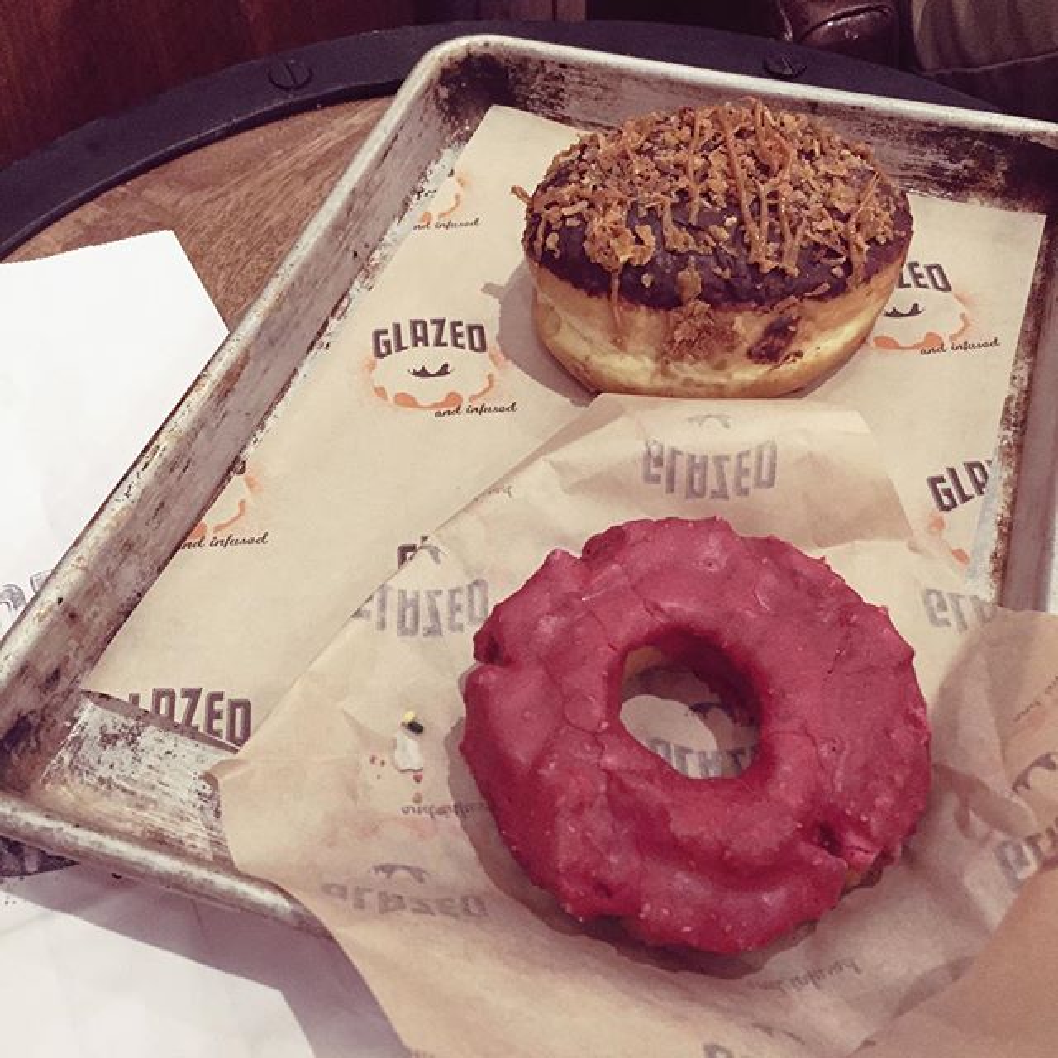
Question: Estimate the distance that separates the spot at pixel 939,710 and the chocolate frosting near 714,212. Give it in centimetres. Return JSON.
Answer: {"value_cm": 12.4}

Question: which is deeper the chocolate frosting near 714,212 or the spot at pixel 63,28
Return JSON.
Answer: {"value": "spot at pixel 63,28"}

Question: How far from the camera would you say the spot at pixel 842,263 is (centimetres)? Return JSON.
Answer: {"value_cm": 39.8}

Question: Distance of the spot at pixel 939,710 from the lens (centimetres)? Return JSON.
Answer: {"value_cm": 35.9}

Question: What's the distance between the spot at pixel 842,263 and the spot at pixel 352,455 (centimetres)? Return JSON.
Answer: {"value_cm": 12.3}

